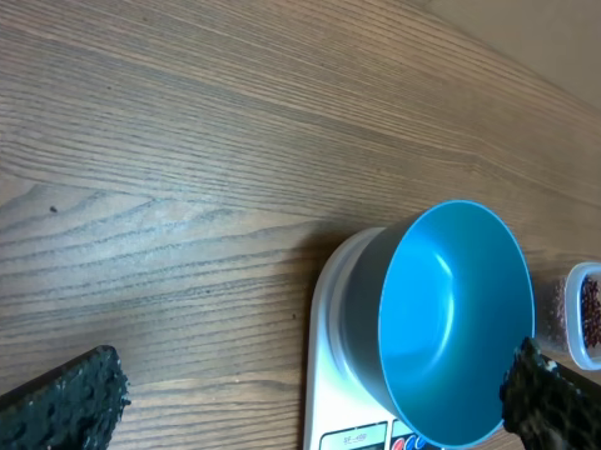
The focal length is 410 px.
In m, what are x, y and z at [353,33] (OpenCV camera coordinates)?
(0.051, -0.183, 0.384)

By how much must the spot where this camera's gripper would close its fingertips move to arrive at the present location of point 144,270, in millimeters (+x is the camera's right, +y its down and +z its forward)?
(-104, -5, 172)

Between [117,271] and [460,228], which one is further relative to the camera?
[460,228]

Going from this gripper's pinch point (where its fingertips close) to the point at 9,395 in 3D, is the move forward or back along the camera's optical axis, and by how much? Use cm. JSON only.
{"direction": "back", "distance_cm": 2.4}

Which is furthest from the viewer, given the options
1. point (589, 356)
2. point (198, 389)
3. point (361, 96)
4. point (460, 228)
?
point (589, 356)

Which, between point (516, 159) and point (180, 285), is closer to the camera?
point (180, 285)

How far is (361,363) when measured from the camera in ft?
0.843

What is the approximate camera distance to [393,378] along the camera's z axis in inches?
13.10

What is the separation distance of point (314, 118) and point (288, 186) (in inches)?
2.70

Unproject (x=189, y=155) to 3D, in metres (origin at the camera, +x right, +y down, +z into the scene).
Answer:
(-0.077, -0.049, 0.290)

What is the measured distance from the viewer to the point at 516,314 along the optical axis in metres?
0.321

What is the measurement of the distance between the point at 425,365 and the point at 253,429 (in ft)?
0.508

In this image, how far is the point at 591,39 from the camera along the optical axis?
487 mm

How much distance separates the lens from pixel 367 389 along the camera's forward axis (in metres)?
0.267

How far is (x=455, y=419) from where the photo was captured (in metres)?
0.290

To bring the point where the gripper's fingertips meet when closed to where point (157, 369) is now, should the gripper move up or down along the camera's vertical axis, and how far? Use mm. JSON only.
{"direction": "down", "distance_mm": 58}

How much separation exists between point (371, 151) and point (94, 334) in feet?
0.877

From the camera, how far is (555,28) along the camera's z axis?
469 mm

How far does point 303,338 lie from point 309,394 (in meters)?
0.042

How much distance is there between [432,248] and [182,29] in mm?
263

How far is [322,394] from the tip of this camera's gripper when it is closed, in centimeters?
22.7

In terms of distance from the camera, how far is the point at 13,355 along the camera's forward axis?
0.746 feet

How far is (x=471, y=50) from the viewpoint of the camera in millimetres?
484

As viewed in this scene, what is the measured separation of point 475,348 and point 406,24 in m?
0.333

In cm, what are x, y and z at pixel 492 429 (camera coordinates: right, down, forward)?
(13.4, 14.3, 27.5)

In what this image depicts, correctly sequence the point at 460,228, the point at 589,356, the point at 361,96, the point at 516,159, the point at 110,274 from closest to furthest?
the point at 110,274, the point at 460,228, the point at 361,96, the point at 589,356, the point at 516,159
